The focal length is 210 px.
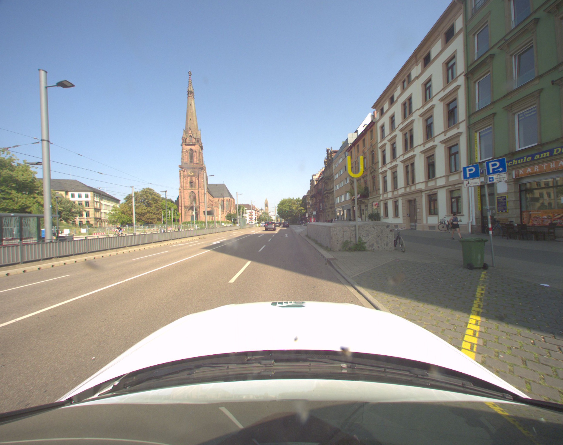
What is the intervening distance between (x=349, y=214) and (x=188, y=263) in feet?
135

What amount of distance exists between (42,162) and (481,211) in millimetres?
25516

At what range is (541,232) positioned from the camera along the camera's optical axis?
1040 cm

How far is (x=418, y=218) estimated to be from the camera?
2092 centimetres

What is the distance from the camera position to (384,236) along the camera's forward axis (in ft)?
33.4

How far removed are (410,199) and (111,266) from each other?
24872 mm

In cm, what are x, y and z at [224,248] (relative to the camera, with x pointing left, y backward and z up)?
(371, -1271, -163)

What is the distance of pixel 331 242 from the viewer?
10137 millimetres

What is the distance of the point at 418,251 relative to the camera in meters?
9.95

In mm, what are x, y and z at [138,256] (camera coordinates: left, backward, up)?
(8001, -11426, -1886)

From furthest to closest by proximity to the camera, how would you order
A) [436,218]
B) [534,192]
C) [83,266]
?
[436,218] → [534,192] → [83,266]

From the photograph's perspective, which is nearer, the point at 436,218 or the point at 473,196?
the point at 473,196

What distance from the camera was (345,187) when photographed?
45.5m

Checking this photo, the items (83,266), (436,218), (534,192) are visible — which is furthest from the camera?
(436,218)

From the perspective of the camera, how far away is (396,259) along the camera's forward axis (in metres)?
7.94

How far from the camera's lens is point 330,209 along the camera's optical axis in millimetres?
60700

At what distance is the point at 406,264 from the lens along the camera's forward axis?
23.0ft

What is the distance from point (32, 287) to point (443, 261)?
12526 millimetres

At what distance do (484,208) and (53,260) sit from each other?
2507 cm

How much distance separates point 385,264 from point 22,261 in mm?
14491

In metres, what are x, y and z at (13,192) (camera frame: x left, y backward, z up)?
(61.08, -47.31, 6.39)

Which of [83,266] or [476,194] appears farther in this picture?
[476,194]
